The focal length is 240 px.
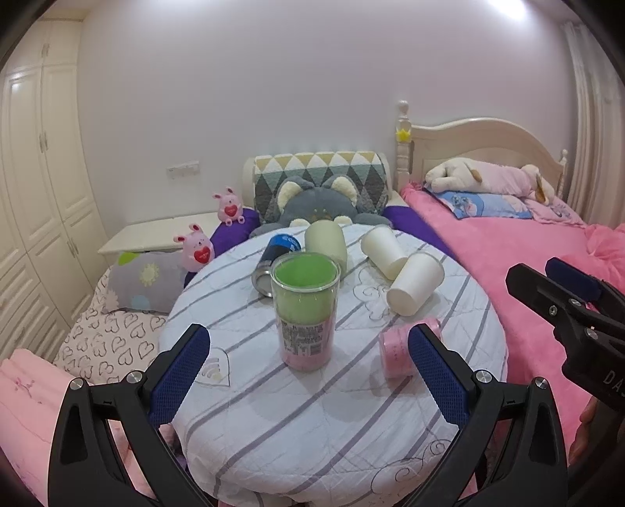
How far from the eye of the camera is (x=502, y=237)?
768 millimetres

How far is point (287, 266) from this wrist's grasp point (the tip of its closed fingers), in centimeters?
11.9

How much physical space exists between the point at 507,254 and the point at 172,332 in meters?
1.03

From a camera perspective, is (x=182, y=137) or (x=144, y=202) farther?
(x=144, y=202)

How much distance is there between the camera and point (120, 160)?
3.797 feet

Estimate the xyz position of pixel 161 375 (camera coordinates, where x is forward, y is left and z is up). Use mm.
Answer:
(66, 51, -42)

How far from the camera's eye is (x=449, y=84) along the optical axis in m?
0.93

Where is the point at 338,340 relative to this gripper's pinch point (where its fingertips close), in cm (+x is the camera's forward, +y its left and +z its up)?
(17.4, -4.2, -7.6)

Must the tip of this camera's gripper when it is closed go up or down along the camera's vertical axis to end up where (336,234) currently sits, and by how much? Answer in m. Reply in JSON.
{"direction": "up", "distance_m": 0.075}

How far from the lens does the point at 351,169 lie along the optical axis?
110.1 centimetres

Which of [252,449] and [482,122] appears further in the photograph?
[482,122]

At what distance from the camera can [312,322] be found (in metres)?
0.22

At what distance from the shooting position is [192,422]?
201 millimetres

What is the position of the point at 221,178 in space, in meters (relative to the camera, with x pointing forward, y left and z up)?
(1.283, 0.496, 0.457)

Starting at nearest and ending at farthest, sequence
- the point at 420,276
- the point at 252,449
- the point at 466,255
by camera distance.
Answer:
the point at 252,449
the point at 420,276
the point at 466,255

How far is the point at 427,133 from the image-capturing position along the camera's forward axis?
1.07m

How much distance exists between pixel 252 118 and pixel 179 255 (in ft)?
2.60

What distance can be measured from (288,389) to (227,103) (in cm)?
131.7

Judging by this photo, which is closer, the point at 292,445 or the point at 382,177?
the point at 292,445

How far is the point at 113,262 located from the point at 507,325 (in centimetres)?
188.7

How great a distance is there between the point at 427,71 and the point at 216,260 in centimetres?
140.2

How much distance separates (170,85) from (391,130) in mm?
1280

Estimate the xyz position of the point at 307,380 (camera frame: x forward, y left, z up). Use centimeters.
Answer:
(25.5, 0.0, -14.4)

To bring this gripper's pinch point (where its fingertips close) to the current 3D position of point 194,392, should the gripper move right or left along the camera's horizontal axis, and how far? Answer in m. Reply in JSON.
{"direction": "left", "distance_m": 0.136}

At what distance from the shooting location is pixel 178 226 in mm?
1278

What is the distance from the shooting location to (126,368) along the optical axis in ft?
2.17

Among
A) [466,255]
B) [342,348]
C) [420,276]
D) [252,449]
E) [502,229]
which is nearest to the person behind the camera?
[252,449]
